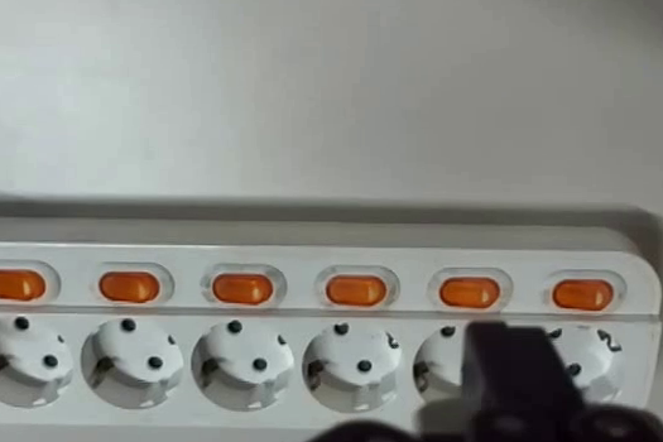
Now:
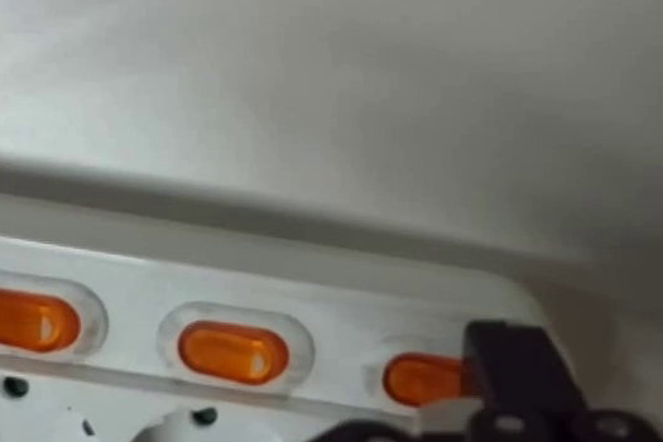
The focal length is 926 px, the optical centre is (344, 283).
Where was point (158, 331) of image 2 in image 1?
[427, 286]
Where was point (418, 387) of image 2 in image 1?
[573, 297]
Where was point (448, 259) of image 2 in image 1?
[574, 222]
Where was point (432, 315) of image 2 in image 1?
[575, 258]
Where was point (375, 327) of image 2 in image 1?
[545, 268]
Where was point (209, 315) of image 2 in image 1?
[454, 274]
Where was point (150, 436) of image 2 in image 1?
[424, 345]
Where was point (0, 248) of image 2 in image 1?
[341, 254]
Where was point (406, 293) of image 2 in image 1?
[559, 247]
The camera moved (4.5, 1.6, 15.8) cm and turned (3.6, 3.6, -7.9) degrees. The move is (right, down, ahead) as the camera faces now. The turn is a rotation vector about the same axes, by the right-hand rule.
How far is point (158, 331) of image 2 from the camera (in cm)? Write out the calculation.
In image 1: (427, 286)
Lens distortion: small
With the camera's turn undone = (427, 286) rotated by (-3.6, -3.6, 7.9) degrees = (364, 351)
Parallax in x = 364 − 158 = 206 px
Pixels from centre = 364 − 344 = 20 px
Depth = (focal length × move right − pixels from centre × move ahead) ÷ parallax = (926 × 4.5 − 20 × 15.8) ÷ 206 = (4167 − 316) ÷ 206 = 3851 ÷ 206 = 18.7 cm
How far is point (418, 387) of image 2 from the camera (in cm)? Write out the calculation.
In image 1: (573, 297)
Lens distortion: small
With the camera's turn undone = (573, 297) rotated by (-3.6, -3.6, 7.9) degrees = (505, 382)
Parallax in x = 505 − 418 = 87 px
Pixels from centre = 505 − 344 = 161 px
Depth = (focal length × move right − pixels from centre × move ahead) ÷ parallax = (926 × 4.5 − 161 × 15.8) ÷ 87 = (4167 − 2543.8) ÷ 87 = 1623.2 ÷ 87 = 18.7 cm
